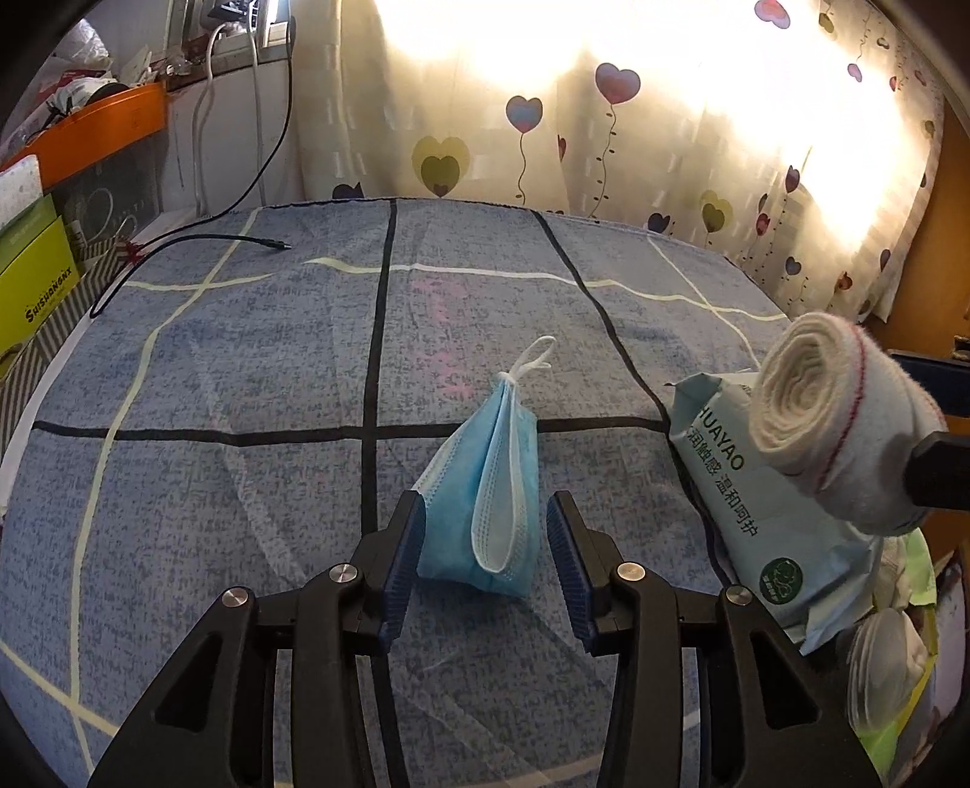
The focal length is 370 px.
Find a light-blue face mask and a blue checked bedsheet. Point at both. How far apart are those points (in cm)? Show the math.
Light-blue face mask: at (479, 485), depth ≈ 12.2 cm
Blue checked bedsheet: at (193, 458), depth ≈ 14.0 cm
Difference in the image plane ≈ 13.9 cm
Depth difference = 14.0 − 12.2 = 1.8 cm
Straight-line distance = √(difference in the image plane² + depth difference²) = √(13.9² + 1.8²) = 14.0 cm
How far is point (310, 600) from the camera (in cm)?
6.6
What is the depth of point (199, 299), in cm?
21.2
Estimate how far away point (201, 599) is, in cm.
10.3
